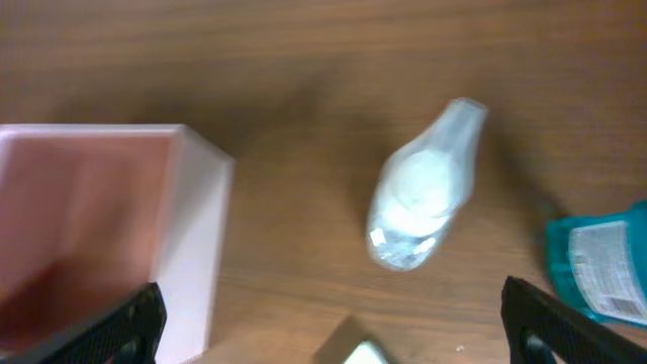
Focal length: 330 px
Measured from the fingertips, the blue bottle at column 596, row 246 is 8.3 inches away.
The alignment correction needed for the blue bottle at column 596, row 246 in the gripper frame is 7.0 inches right and 2.1 inches down.
